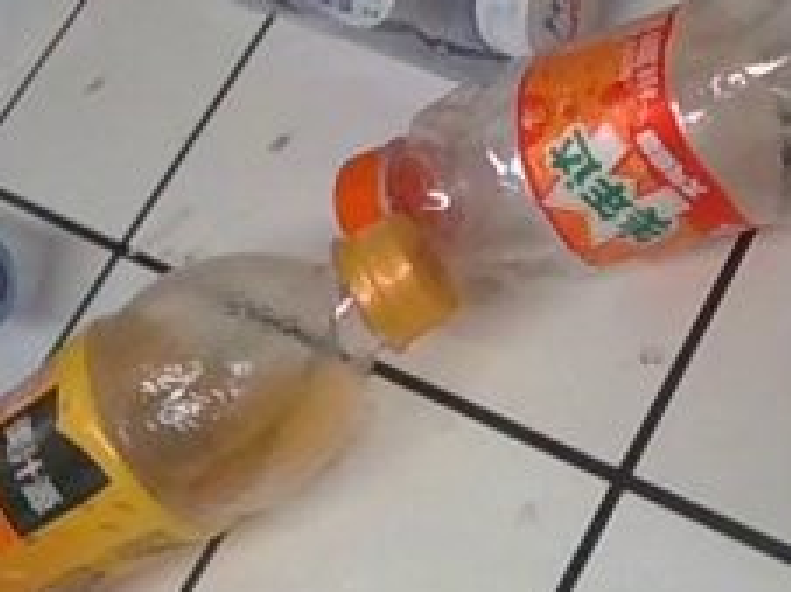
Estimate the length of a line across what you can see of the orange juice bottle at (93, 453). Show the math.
Physical size ≈ 5.2 cm
Edges: (42, 371), (156, 552)
Size in pixels = √((156 − 42)² + (552 − 371)²) = 214 px
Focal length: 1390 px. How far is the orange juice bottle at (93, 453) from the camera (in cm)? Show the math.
Depth = focal length × physical size ÷ size in pixels = 1390 × 5.2 ÷ 214 = 33.8 cm
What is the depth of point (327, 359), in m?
0.342
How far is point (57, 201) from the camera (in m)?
0.472
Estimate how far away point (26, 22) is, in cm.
53.7
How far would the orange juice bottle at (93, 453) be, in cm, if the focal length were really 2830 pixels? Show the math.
Depth = focal length × physical size ÷ size in pixels = 2830 × 5.2 ÷ 214 = 68.8 cm
